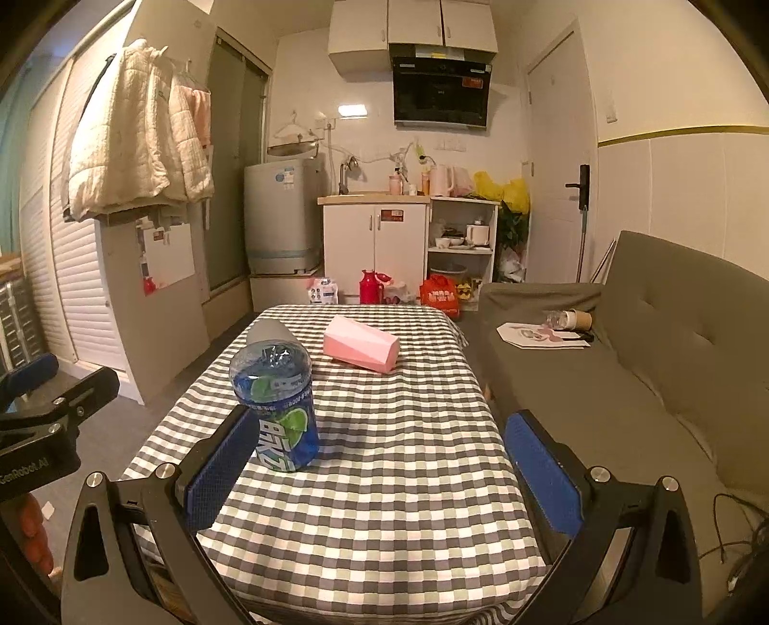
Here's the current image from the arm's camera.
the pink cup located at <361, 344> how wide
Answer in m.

Something like 0.058 m.

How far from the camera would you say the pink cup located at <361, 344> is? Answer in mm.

Maybe 396 mm.

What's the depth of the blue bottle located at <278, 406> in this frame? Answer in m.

Depth: 0.214 m.

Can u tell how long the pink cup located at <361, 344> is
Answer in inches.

close to 4.2 in

